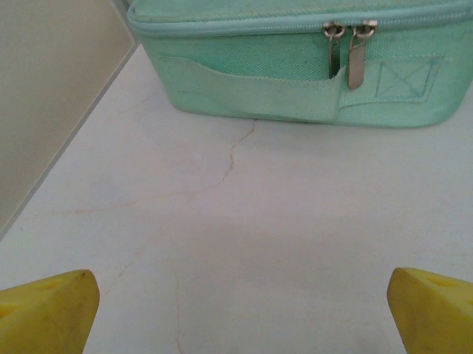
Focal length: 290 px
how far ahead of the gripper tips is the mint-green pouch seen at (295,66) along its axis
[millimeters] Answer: 125 millimeters
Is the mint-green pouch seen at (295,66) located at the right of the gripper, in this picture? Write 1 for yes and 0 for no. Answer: 1
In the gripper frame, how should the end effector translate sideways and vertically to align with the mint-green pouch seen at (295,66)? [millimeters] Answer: 34 millimeters right / 52 millimeters up
